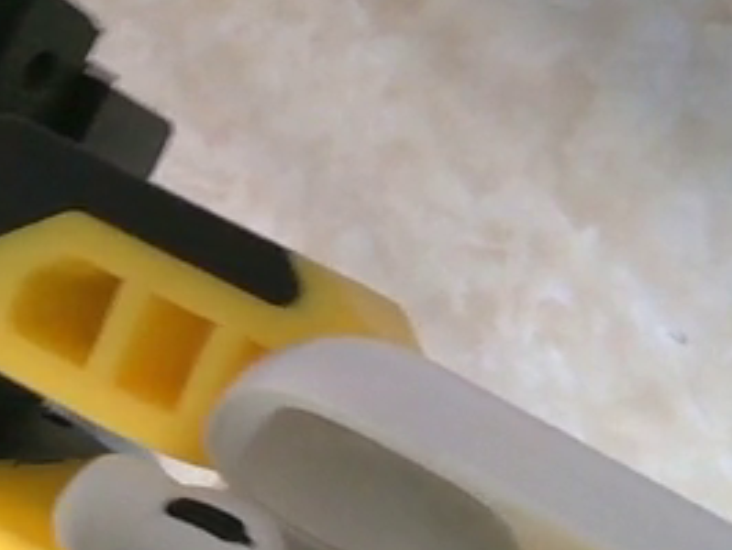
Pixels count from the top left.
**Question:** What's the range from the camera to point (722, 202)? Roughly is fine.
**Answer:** ~14 inches

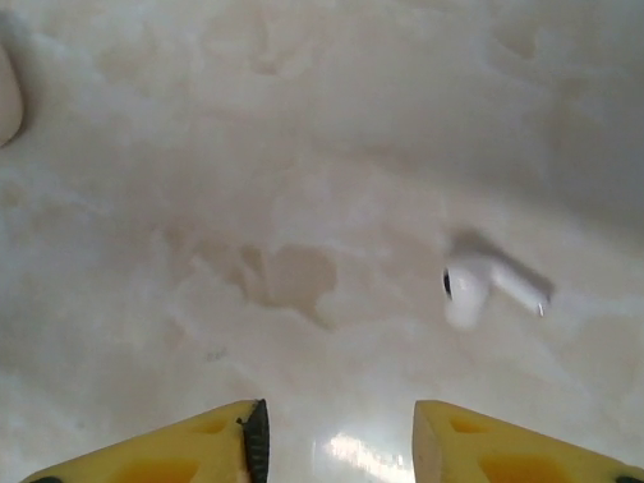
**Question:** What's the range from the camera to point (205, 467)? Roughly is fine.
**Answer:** ~3 inches

